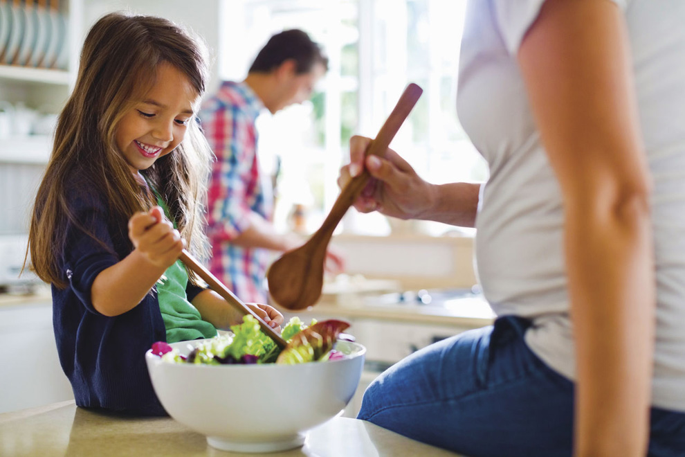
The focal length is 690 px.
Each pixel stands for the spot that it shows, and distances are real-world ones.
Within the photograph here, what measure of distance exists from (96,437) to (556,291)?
1.78 ft

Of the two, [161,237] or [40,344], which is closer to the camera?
[161,237]

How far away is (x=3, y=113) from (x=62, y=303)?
7.71 ft

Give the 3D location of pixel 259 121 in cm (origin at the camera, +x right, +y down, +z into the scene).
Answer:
(-44, -57, 367)

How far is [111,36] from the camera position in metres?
1.10

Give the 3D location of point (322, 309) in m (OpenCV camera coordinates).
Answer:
(-0.08, 0.30, 2.60)

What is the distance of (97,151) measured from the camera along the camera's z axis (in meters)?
1.04

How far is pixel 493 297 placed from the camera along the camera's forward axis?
0.68 metres

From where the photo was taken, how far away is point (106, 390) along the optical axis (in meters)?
0.92

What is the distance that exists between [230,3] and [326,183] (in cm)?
108

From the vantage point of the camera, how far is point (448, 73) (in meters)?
3.33

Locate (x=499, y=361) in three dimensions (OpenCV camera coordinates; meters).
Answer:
(0.15, 0.12, 0.65)

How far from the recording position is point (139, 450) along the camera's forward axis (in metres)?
0.75

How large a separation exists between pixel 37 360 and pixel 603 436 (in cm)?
270

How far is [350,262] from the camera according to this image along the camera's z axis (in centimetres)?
342

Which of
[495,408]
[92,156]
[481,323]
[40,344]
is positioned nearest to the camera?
[495,408]

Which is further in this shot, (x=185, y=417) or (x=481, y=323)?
(x=481, y=323)

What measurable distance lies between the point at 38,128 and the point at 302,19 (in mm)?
1462

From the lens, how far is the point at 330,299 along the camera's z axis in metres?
2.68

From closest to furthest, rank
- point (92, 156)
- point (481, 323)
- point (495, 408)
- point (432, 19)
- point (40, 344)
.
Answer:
point (495, 408) → point (92, 156) → point (481, 323) → point (40, 344) → point (432, 19)

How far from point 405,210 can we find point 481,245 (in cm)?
24

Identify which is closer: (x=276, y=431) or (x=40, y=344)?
(x=276, y=431)

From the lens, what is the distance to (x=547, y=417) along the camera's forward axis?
63 cm
